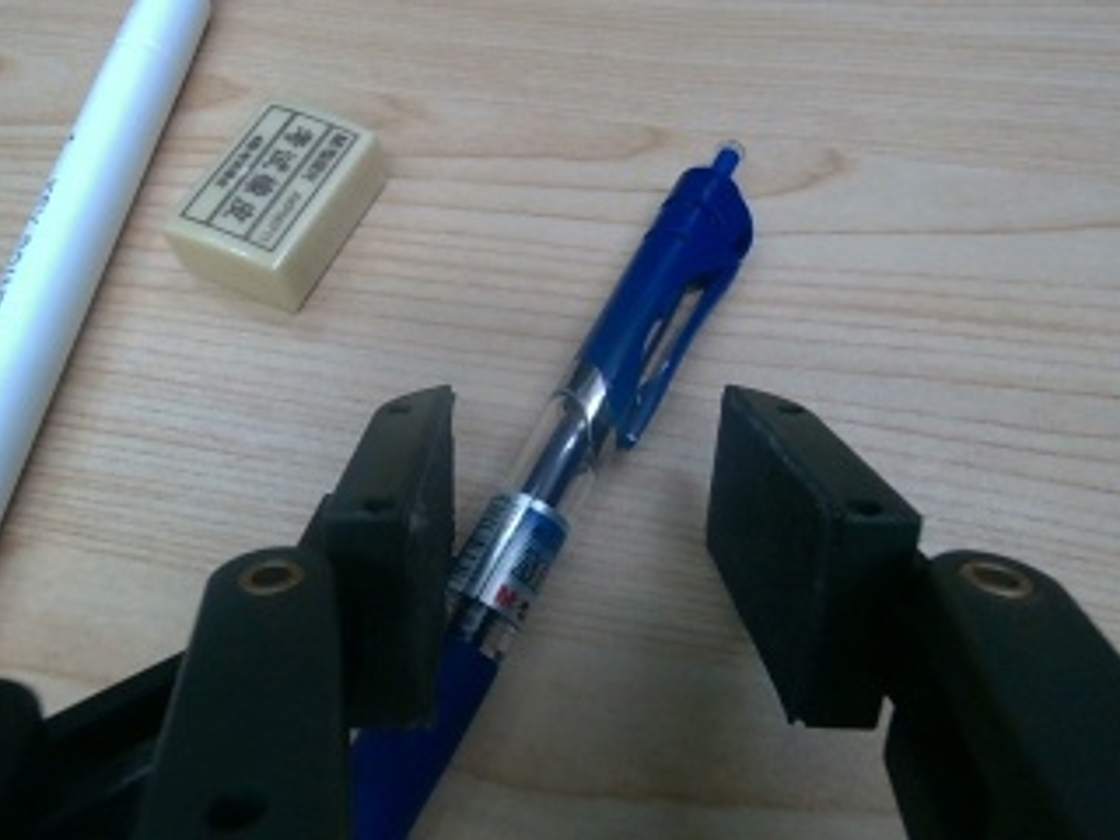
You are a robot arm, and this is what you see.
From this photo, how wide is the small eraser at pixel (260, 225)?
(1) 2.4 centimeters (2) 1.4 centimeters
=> 1
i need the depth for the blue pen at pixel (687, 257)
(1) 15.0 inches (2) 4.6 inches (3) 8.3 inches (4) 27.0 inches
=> 2
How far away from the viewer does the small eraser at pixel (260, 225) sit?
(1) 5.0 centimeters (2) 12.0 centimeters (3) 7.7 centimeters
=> 2
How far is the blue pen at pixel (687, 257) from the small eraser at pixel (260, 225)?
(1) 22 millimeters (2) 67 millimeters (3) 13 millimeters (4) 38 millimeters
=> 2
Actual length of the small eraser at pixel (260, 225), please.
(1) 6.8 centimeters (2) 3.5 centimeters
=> 2
